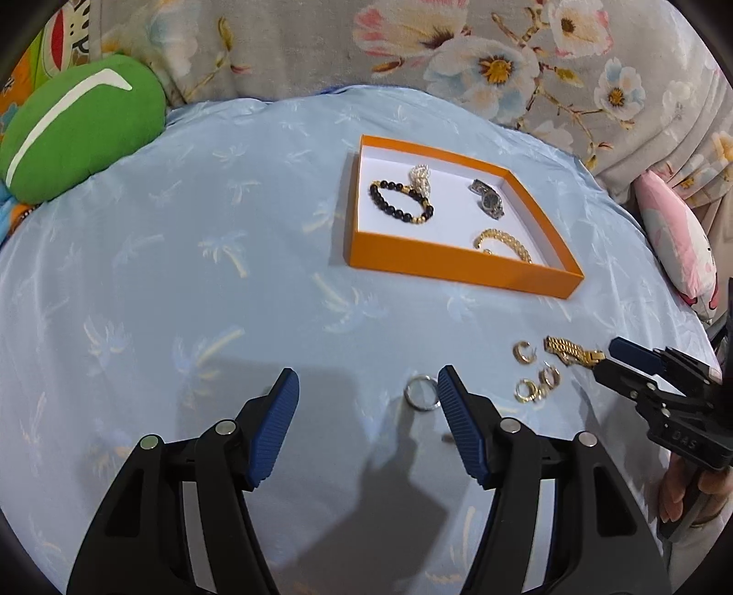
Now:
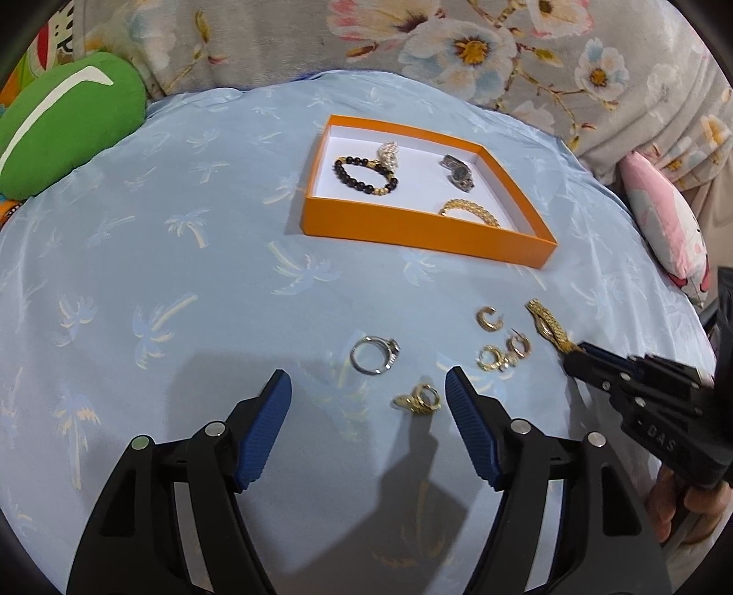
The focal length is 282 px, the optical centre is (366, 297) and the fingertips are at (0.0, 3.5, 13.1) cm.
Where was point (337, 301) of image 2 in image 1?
[388, 339]
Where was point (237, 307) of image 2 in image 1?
[287, 344]
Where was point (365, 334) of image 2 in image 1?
[417, 372]
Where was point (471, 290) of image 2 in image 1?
[508, 325]
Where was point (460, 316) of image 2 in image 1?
[499, 351]
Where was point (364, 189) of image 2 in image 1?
[402, 217]
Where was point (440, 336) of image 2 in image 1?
[482, 372]
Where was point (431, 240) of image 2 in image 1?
[470, 275]
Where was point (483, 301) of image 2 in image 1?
[518, 335]
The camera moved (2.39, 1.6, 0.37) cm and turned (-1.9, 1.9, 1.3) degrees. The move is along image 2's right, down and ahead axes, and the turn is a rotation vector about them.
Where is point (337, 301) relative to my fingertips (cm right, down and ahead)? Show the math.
Same point in image 1: (388, 339)
Lens distortion: small
Corrected for the turn = (388, 339) rotated by (1.9, -1.9, -1.3) degrees = (379, 329)
Shift in x = 379 - 337 = 42 px
Pixels from centre = 379 - 366 = 13 px
Depth = (focal length * move right - pixels from centre * move ahead) / shift = (282 * 2.39 - 13 * 0.37) / 42 = (673.98 - 4.81) / 42 = 669.17 / 42 = 15.9 cm
Right of the camera = (x - centre x) * depth / focal length = (337 - 366) * 15.9 / 282 = -1.6 cm
Down from the camera = (y - centre y) * depth / focal length = (301 - 297) * 15.9 / 282 = 0.2 cm
From the fingertips = (right, down, depth) - fingertips = (-1.6, 0.2, 15.9) - (0.0, 3.5, 13.1) = (-1.6, -3.3, 2.8) cm
Between the fingers? no
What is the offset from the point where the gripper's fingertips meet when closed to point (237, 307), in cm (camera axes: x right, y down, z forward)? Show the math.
Same point in image 1: (287, 344)
Lens distortion: too large to triangulate
Depth ≈ 14.3 cm
Right of the camera ≈ -7.1 cm
Down from the camera ≈ 0.6 cm
From the fingertips = (right, down, depth) - fingertips = (-7.1, 0.6, 14.3) - (0.0, 3.5, 13.1) = (-7.1, -2.9, 1.2) cm
Between the fingers? no
